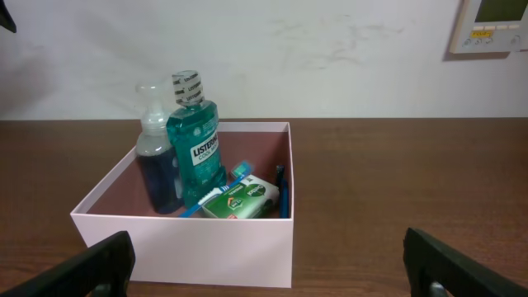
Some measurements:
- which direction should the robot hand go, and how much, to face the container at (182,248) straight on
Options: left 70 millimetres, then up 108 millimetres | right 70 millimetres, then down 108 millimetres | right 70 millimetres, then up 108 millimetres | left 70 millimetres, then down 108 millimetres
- left 70 millimetres, then down 108 millimetres
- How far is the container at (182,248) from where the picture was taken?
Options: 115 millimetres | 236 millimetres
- 236 millimetres
